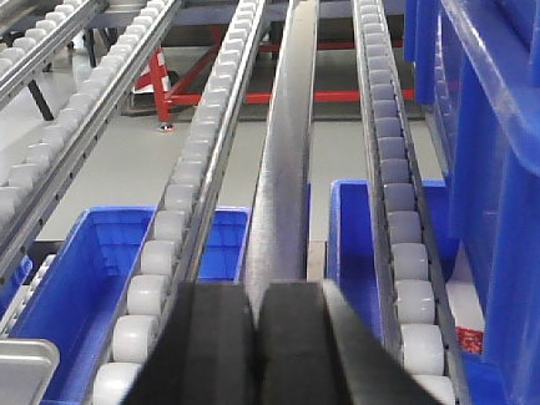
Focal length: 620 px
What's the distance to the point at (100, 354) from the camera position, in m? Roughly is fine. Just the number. 0.37
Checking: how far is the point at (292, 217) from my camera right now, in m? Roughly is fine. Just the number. 0.42
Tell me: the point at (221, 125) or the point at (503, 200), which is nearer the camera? point at (503, 200)
